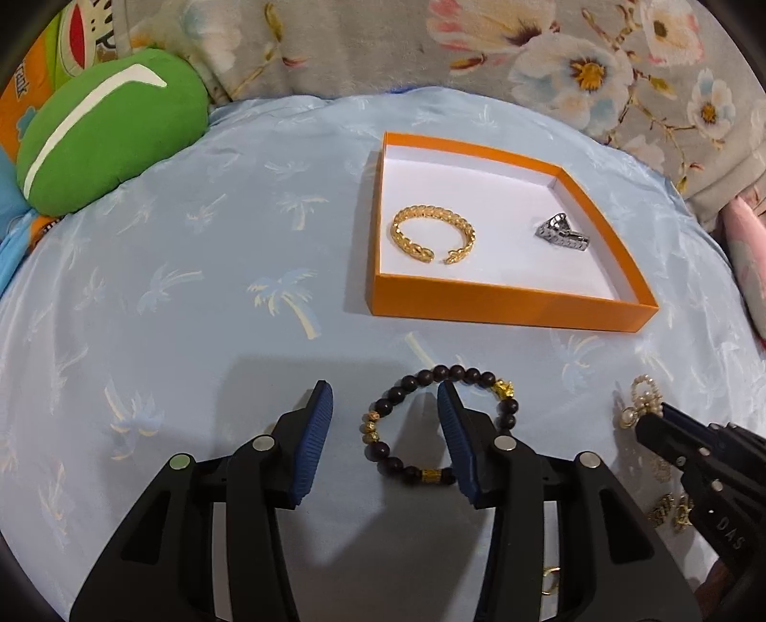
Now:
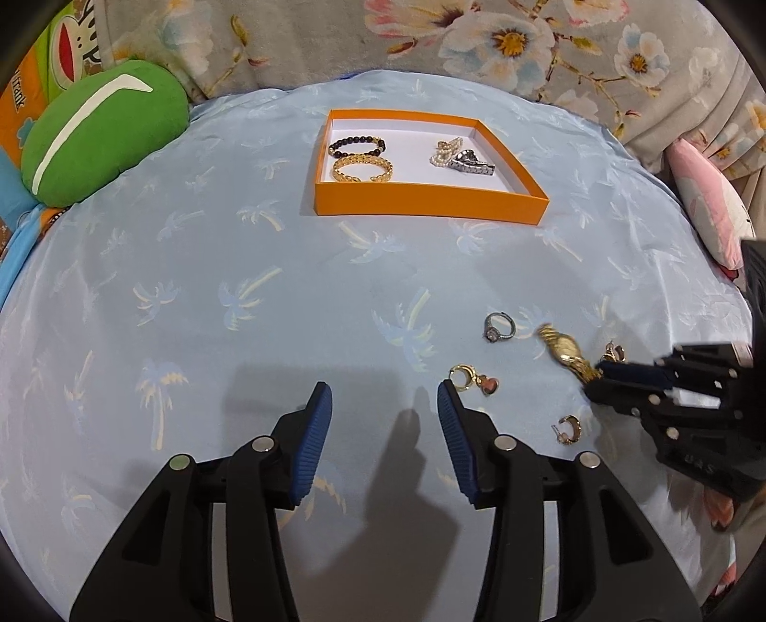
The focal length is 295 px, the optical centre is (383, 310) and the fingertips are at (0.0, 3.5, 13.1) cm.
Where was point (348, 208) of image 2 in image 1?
[419, 310]
